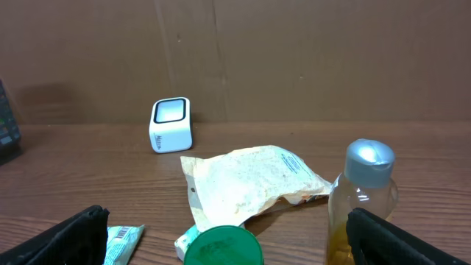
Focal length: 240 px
Prompt: Camera distance of the packet seen at 239,180? (in cm) Number only.
Response: 34.0

Prompt: Next: overall length of the packet seen at 239,180. (in cm) Number only.
Response: 18.9

